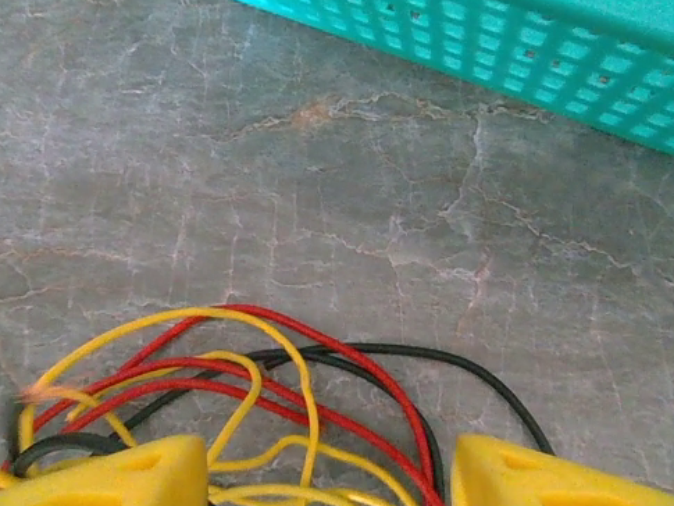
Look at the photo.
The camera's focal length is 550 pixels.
(1) Depth to the spot at pixel (582,49), please. Use a full sentence.
Solution: The spot at pixel (582,49) sits 131 mm from the camera.
(2) Please determine how far apart the spot at pixel (651,314) and the spot at pixel (439,501) are. Use a full sentence.
Solution: The straight-line distance between the spot at pixel (651,314) and the spot at pixel (439,501) is 91 mm.
(3) What distance separates the spot at pixel (546,127) from the camera? Use a full sentence.
Solution: The spot at pixel (546,127) has a depth from the camera of 194 mm.
(4) Is it the case that the spot at pixel (50,156) lies farther from the camera than the spot at pixel (651,314)? Yes or no?
Solution: yes
